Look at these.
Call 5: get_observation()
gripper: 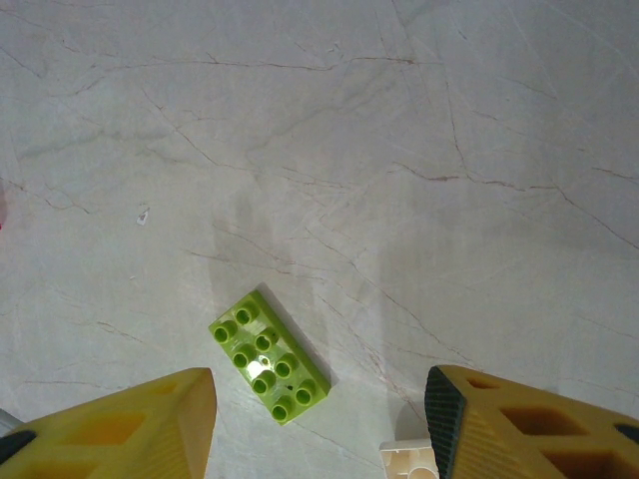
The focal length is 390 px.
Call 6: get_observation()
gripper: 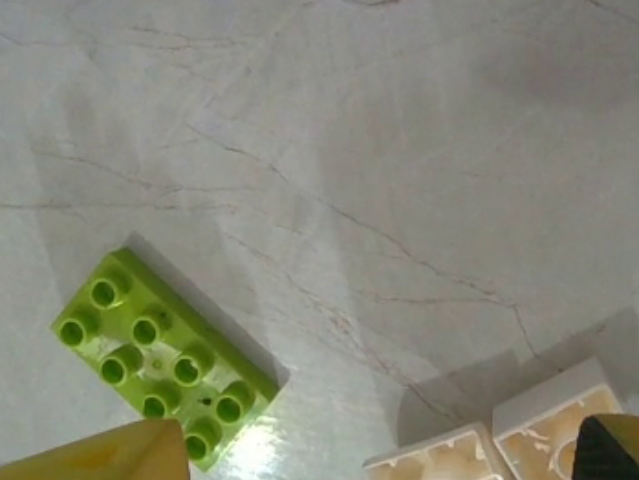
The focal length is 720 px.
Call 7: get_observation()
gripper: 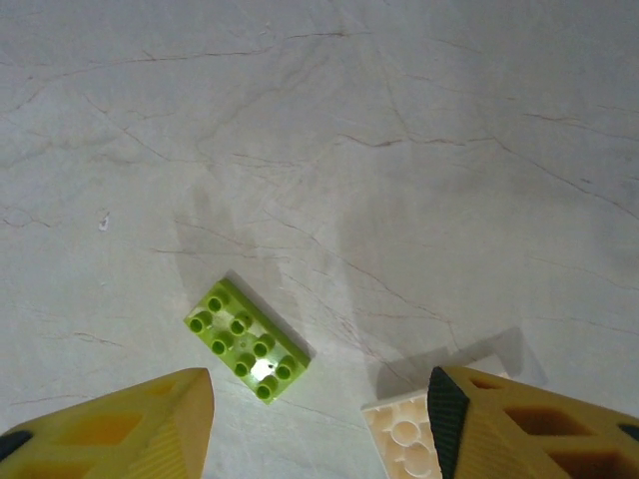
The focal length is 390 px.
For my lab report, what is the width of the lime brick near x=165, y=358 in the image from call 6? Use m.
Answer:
0.032 m.
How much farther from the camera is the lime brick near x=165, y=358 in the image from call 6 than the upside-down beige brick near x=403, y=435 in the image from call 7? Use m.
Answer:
0.027 m.
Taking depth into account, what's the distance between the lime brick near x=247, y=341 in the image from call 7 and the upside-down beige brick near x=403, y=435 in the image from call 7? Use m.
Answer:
0.087 m.
